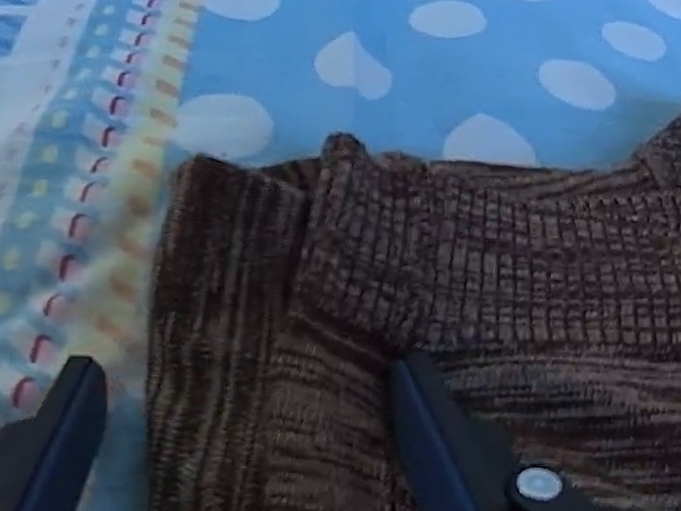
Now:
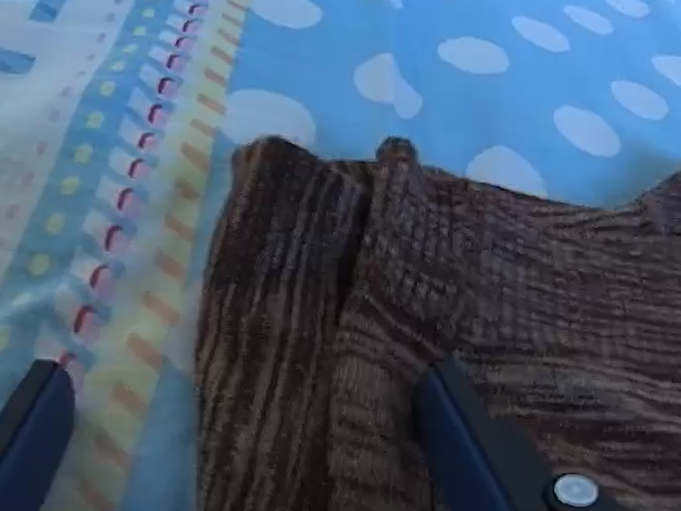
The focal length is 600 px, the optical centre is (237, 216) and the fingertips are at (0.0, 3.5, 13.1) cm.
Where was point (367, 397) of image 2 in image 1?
[303, 420]
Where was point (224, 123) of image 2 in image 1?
[176, 134]
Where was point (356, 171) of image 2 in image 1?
[294, 177]
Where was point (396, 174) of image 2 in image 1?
[337, 176]
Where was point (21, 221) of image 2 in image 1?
out of view
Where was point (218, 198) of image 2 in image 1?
[160, 218]
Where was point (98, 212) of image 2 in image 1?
[51, 242]
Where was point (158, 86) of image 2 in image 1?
[110, 107]
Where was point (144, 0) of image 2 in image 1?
[97, 17]
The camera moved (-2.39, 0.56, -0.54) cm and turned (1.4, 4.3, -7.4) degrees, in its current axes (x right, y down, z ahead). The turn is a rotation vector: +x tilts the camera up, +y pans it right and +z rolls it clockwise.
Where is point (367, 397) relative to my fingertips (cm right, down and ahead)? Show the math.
In image 1: (303, 420)
Lens distortion: small
Without the rotation = (303, 420) rotated by (-1.4, -4.3, 7.4) degrees = (230, 440)
Shift in x = 230 − 367 = -137 px
Pixels from centre = 230 − 237 = -7 px
Depth = (focal length × move right − pixels from centre × move ahead) / shift = (600 × (-2.39) − (-7) × (-0.54)) / (-137) = (-1434 − 3.78) / (-137) = -1437.78 / (-137) = 10.5 cm
Right of the camera ≈ 2.4 cm
Down from the camera ≈ 3.3 cm
From the fingertips = (right, down, depth) − fingertips = (2.4, 3.3, 10.5) − (0.0, 3.5, 13.1) = (2.4, -0.2, -2.6) cm
If I closed now, would that point be between the fingertips? maybe
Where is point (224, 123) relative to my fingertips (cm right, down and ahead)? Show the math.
In image 1: (176, 134)
Lens distortion: small
Without the rotation = (176, 134) rotated by (-1.4, -4.3, 7.4) degrees = (141, 138)
Shift in x = 141 − 224 = -83 px
Pixels from centre = 141 − 237 = -96 px
Depth = (focal length × move right − pixels from centre × move ahead) / shift = (600 × (-2.39) − (-96) × (-0.54)) / (-83) = (-1434 − 51.84) / (-83) = -1485.84 / (-83) = 17.9 cm
Right of the camera = (x − centre x) × depth / focal length = (224 − 237) × 17.9 / 600 = -0.4 cm
Down from the camera = (y − centre y) × depth / focal length = (123 − 216) × 17.9 / 600 = -2.8 cm
From the fingertips = (right, down, depth) − fingertips = (-0.4, -2.8, 17.9) − (0.0, 3.5, 13.1) = (-0.4, -6.3, 4.8) cm
If I closed now, would that point be between the fingertips? no
